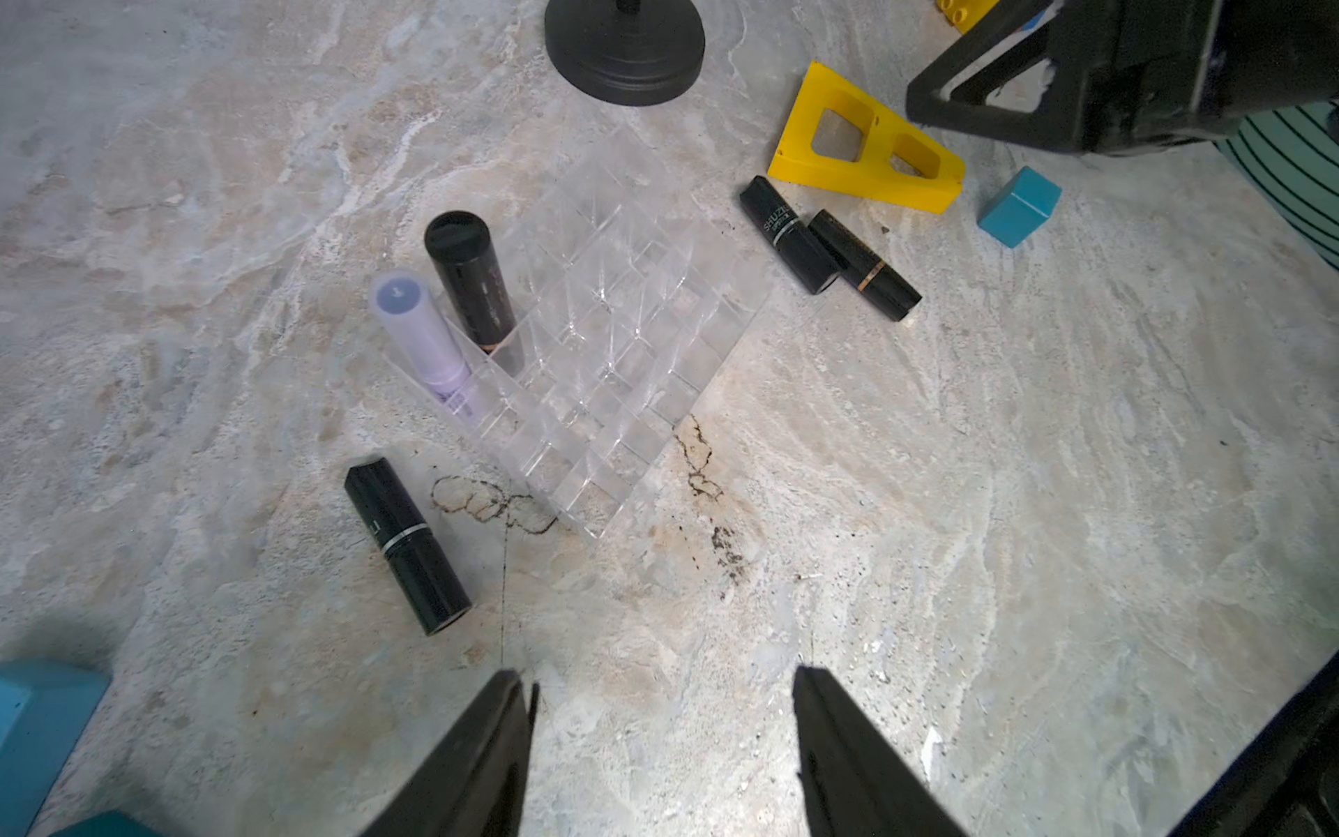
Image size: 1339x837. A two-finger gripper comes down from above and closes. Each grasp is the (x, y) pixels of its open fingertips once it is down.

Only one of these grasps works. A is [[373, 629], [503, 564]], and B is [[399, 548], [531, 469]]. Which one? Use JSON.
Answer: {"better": "A", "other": "finger_hits_object"}

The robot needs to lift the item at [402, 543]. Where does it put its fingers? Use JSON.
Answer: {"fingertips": [[363, 461], [471, 631]]}

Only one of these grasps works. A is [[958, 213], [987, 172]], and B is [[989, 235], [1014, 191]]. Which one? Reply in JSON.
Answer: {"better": "B", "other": "slips"}

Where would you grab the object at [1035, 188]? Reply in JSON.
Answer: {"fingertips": [[976, 195], [1041, 239]]}

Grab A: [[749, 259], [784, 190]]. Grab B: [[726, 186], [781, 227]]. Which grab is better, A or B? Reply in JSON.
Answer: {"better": "A", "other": "finger_hits_object"}

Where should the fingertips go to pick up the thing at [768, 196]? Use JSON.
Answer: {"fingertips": [[739, 188], [829, 299]]}

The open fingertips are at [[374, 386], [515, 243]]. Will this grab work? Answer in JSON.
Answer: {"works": true}

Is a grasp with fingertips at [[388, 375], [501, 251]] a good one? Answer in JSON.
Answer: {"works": true}

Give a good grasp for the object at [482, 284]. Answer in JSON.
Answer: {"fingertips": [[392, 412], [539, 252]]}

